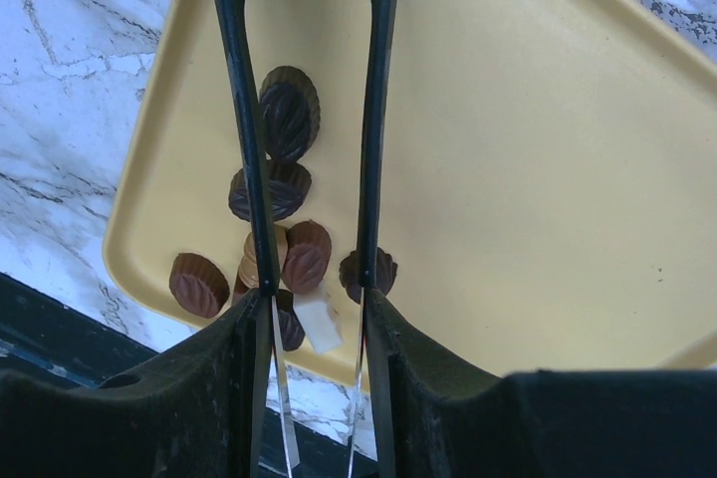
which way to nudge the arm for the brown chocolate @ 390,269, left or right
The side of the gripper that the brown chocolate @ 390,269 is on is the right.
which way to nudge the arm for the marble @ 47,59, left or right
The side of the gripper that the marble @ 47,59 is on is the left.
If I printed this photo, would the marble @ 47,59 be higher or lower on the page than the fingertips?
The marble @ 47,59 is higher in the photo.
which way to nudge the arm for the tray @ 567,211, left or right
The side of the gripper that the tray @ 567,211 is on is the right.
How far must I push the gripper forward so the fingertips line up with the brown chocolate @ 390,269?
Depth-wise, along the approach, the brown chocolate @ 390,269 lies in front of the fingers by 4.4cm.
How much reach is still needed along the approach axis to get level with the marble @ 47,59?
The fingertips would draw even with the marble @ 47,59 after a forward move of 8.2cm.
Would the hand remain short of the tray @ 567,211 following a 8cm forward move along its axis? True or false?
false
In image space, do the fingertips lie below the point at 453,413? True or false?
False.
